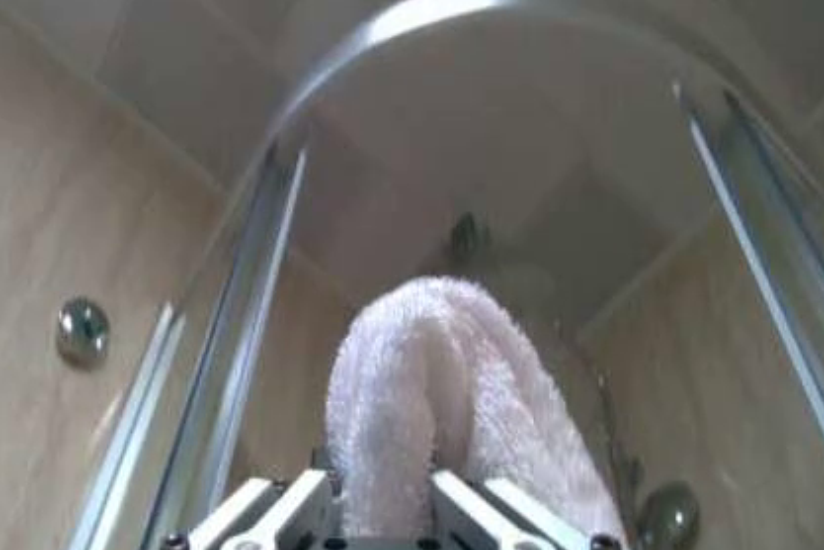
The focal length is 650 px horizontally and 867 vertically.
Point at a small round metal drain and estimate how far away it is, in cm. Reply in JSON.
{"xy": [80, 321], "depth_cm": 114.2}
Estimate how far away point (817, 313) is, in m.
0.612
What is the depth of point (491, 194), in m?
1.413
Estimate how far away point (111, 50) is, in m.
1.426
